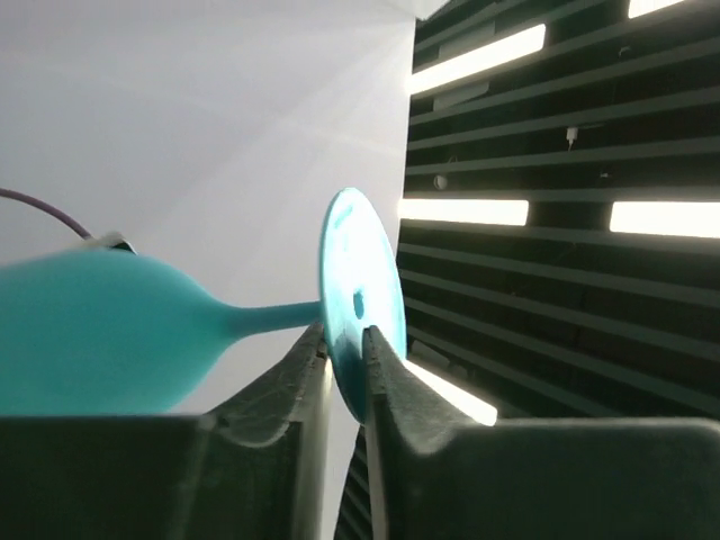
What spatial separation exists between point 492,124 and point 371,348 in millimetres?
2538

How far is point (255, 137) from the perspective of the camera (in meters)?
0.749

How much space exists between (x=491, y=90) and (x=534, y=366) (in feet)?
4.484

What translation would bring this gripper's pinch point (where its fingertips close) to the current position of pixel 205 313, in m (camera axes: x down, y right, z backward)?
(-0.004, -0.049, -0.020)

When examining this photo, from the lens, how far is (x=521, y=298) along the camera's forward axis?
2238 millimetres

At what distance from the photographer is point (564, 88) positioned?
2056 mm

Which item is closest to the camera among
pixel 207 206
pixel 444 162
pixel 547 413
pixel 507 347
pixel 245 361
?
pixel 207 206

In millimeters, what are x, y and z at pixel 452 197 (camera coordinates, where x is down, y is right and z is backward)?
(-399, 510, -2693)

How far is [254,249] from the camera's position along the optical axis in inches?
30.36

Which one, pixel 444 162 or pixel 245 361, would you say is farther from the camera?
pixel 444 162

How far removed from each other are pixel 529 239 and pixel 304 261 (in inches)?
65.18

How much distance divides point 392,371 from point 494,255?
2403 millimetres

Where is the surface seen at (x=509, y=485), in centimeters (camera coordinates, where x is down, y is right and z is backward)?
(1.4, 1.0, -3.1)

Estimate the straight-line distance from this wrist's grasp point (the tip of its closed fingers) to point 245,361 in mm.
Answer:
693

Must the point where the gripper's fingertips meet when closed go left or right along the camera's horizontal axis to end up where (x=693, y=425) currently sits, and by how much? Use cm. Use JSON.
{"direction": "right", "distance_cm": 2.9}

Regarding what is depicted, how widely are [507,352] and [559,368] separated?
0.944ft

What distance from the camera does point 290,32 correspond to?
29.69 inches

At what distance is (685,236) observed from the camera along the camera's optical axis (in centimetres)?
156.2

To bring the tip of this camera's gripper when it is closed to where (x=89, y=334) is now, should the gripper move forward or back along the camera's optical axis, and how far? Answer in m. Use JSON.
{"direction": "forward", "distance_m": 0.019}

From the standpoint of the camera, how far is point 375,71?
82.7 cm

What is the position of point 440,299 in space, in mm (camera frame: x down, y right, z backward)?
(169, 454, -2763)

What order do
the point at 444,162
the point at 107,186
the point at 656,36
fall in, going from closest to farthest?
the point at 107,186 < the point at 656,36 < the point at 444,162

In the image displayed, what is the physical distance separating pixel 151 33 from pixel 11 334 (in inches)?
24.86

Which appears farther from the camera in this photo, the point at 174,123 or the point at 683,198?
the point at 683,198

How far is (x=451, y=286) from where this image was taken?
8.791 feet

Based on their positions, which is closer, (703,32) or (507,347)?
(703,32)

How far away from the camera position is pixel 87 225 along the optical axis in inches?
25.92
